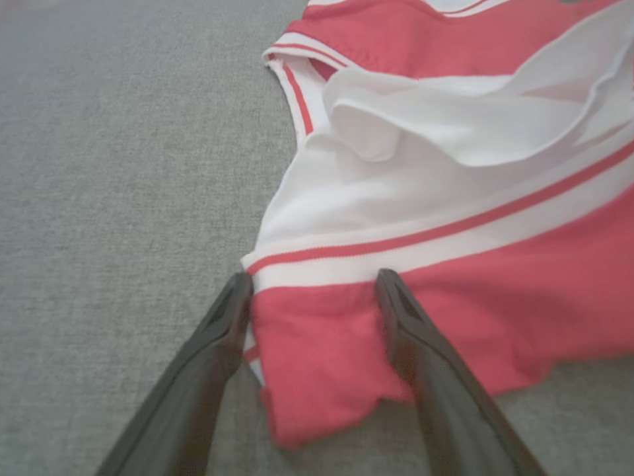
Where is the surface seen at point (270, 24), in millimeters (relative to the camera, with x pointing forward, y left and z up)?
(210, 30, 137)

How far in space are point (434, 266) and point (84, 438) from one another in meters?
0.112

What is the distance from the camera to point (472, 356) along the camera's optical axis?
90 mm

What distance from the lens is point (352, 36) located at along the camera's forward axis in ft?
0.581

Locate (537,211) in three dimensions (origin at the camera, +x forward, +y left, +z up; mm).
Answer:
(102, -70, 8)

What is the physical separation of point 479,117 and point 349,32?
112 mm

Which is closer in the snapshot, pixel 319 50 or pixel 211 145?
pixel 211 145

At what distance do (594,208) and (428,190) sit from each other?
5.0cm

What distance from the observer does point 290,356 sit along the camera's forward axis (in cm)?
8.9

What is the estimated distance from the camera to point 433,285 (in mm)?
100

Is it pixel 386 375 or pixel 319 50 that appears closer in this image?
pixel 386 375

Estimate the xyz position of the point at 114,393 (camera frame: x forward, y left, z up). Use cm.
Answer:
(8.7, 5.7, -4.4)

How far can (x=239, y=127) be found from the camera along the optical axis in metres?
0.146

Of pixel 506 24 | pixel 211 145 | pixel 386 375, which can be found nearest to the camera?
pixel 386 375

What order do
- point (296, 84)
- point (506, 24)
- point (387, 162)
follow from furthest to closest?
point (506, 24)
point (296, 84)
point (387, 162)

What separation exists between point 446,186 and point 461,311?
4.1 cm

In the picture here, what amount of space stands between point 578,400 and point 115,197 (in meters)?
0.169

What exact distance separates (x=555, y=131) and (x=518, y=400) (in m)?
0.081

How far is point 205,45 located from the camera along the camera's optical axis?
7.55 inches

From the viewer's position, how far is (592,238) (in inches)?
3.85

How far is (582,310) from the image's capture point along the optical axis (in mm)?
86

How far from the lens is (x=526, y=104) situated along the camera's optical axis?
10.1 centimetres

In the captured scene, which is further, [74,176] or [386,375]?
[74,176]
